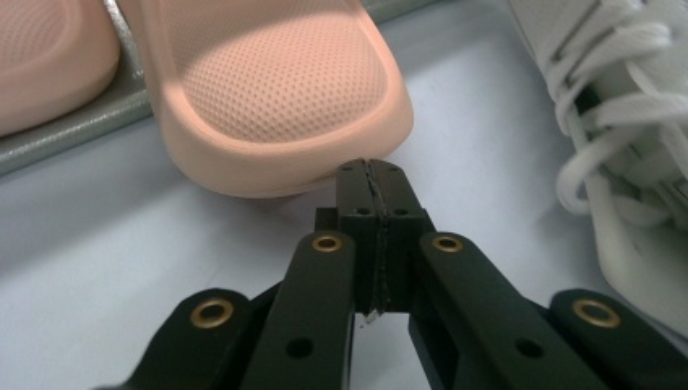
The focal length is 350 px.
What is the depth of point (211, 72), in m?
0.12
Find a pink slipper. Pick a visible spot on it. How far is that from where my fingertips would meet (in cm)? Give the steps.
Where the fingertips would meet: at (375, 201), depth ≈ 11.2 cm
Pink slipper: at (276, 90), depth ≈ 11.4 cm
Ahead = object depth - fingertip depth = 11.4 - 11.2 = 0.2 cm
Right of the fingertips ≈ -3.2 cm
Down from the fingertips ≈ -3.6 cm
Total distance = √(ahead² + right² + down²) = √(0.2² + (-3.2)² + (-3.6)²) = 4.8 cm
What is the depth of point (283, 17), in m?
0.13
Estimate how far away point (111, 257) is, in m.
0.12
